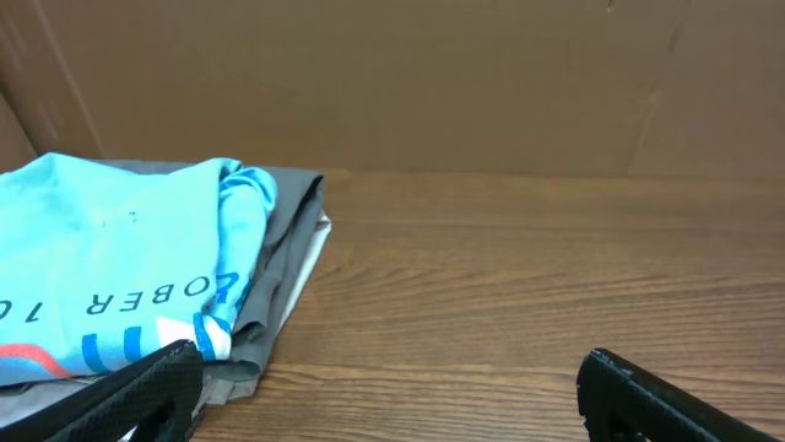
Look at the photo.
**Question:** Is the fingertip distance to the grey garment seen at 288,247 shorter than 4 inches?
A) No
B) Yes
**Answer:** A) No

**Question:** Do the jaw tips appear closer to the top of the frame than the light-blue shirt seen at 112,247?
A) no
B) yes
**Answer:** A) no

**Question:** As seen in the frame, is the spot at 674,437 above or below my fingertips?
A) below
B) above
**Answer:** A) below

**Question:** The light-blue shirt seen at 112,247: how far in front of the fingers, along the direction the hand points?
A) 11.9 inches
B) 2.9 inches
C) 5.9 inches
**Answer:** C) 5.9 inches

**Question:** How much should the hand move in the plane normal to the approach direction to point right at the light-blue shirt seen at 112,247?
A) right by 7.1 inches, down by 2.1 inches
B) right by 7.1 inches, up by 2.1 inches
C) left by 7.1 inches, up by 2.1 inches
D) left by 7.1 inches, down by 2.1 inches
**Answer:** D) left by 7.1 inches, down by 2.1 inches

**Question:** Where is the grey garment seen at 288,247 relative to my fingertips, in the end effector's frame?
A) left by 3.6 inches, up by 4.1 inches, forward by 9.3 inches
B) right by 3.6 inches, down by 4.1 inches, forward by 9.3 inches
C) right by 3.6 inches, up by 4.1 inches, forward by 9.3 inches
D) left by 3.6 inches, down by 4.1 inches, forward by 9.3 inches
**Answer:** D) left by 3.6 inches, down by 4.1 inches, forward by 9.3 inches

